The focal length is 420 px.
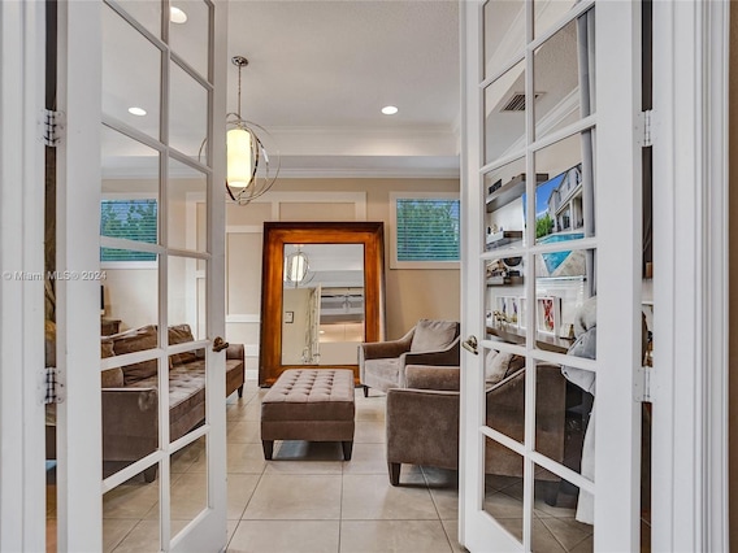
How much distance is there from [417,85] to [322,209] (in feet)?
6.84

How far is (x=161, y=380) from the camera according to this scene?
1426 millimetres

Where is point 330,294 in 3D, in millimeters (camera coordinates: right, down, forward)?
(-468, 212, 5097)

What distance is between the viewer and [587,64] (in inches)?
50.8

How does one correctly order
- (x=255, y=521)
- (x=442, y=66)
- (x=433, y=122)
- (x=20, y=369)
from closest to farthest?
(x=20, y=369)
(x=255, y=521)
(x=442, y=66)
(x=433, y=122)

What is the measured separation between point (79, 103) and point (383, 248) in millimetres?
4278

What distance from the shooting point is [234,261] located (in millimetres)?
5219

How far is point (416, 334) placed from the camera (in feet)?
15.1

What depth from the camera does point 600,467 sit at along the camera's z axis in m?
1.17

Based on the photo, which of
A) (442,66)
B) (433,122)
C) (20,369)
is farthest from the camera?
(433,122)

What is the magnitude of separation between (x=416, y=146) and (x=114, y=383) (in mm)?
4010

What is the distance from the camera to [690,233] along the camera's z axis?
38.7 inches

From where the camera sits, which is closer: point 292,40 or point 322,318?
point 292,40

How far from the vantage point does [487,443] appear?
1.64 metres

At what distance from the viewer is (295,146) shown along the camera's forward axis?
4528 mm

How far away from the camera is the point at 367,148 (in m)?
4.58

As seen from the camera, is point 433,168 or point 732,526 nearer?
point 732,526

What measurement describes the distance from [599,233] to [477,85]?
2.79ft

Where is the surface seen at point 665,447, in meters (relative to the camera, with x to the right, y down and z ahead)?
(0.70, 0.41, 1.03)

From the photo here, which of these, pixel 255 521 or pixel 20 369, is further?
pixel 255 521

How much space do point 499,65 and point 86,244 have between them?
1.55 metres

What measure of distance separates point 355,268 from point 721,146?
4.29 m

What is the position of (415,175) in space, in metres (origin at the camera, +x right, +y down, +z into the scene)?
(0.57, -1.25, 5.29)
